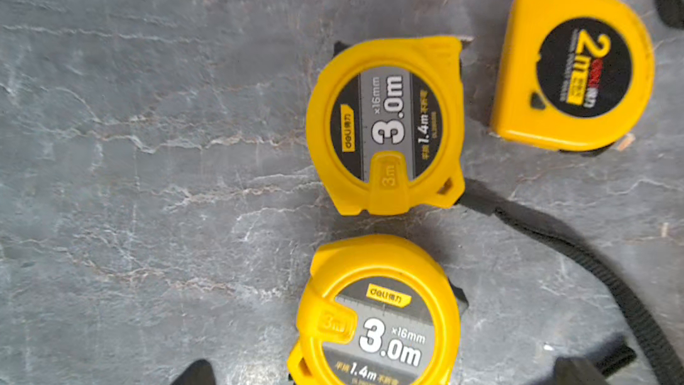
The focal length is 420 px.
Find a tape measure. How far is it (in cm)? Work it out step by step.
Position in the image: (376, 350)
Endpoints: (300, 302), (458, 347)
Size in pixels = √((458 − 300)² + (347 − 302)²) = 164 px
Real size ≈ 5.8 cm
Distance from the camera = focal length × real size / size in pixels = 420 × 5.8 / 164 = 14.9 cm
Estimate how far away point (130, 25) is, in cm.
18.0
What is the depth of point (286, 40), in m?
0.181
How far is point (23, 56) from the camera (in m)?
0.180
